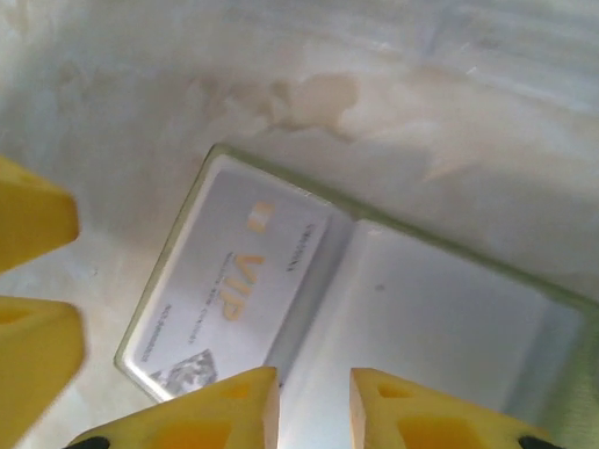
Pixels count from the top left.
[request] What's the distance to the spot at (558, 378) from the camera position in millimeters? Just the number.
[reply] 129
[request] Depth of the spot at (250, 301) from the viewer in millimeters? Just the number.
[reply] 171
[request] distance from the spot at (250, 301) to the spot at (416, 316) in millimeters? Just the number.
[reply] 61
